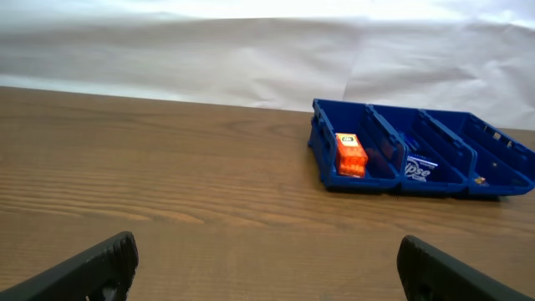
Is the gripper going to be short of the orange box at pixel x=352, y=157 even after moving 17 centimetres in the direction it points? Yep
How far apart sideways are the gripper tips and the orange box, and in what direction? Use a full sentence. I need to move sideways to line up with the orange box, and the move is 11.5 centimetres right.
